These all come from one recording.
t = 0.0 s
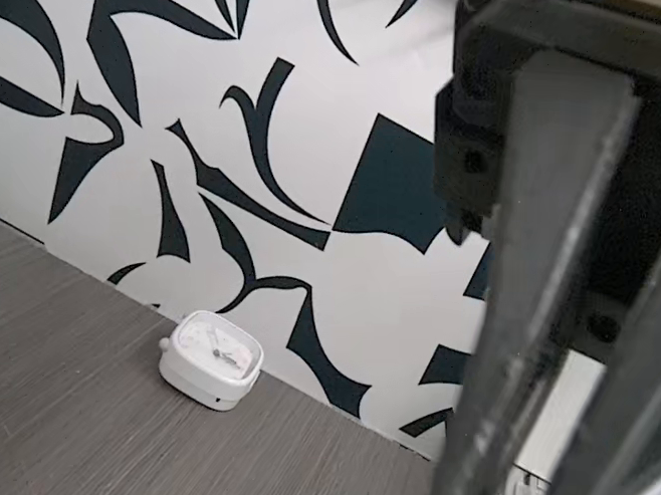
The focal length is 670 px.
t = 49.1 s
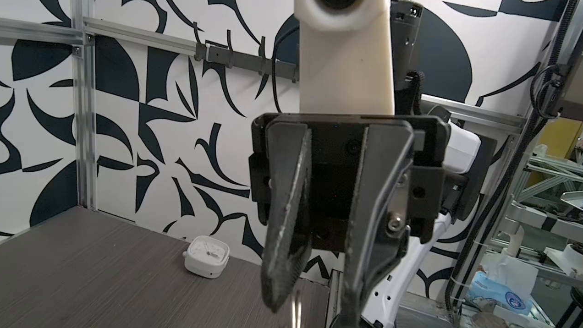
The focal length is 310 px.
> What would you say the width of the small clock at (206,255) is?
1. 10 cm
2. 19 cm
1
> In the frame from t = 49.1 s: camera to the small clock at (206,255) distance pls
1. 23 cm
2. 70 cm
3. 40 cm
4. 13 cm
2
